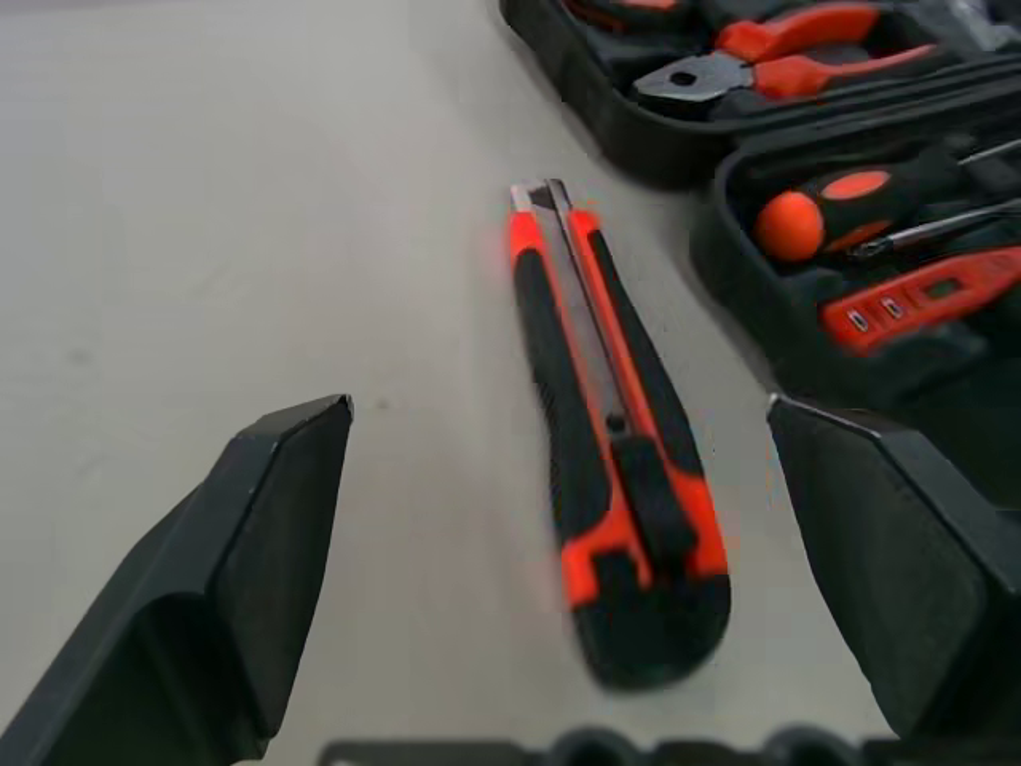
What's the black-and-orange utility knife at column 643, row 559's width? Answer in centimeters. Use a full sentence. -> A gripper closing on the black-and-orange utility knife at column 643, row 559 needs an opening of about 3.6 centimeters.
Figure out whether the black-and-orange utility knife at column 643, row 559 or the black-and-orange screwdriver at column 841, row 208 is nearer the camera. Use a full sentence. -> Between the black-and-orange utility knife at column 643, row 559 and the black-and-orange screwdriver at column 841, row 208, the nearer to the camera turns out to be the black-and-orange utility knife.
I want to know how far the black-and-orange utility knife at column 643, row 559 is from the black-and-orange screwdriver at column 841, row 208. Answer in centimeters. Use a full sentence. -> The straight-line distance between the black-and-orange utility knife at column 643, row 559 and the black-and-orange screwdriver at column 841, row 208 is 13.8 centimeters.
